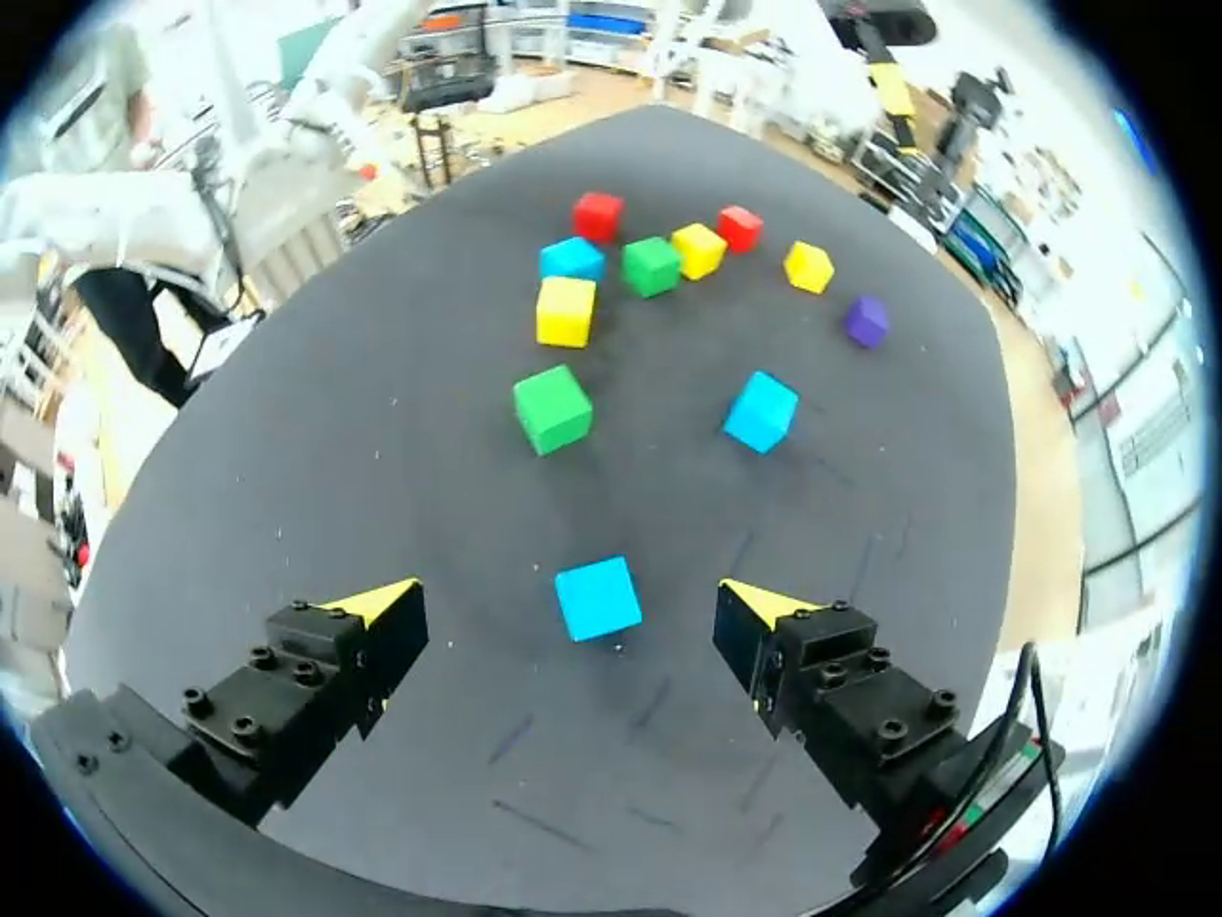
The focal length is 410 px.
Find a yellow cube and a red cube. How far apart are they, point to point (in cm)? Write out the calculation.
Yellow cube: pixel (566, 297), depth ≈ 22.7 cm
Red cube: pixel (739, 228), depth ≈ 29.2 cm
Gap across the image ≈ 17.4 cm
Depth gap = 29.2 - 22.7 = 6.5 cm
Distance = sqrt(gap across the image^2 + depth gap^2) = sqrt(17.4^2 + 6.5^2) = 18.6 cm
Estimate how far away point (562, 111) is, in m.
2.093
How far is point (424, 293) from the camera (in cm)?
26.3
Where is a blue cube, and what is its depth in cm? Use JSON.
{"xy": [596, 593], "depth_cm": 16.0}
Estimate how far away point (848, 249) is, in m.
0.353
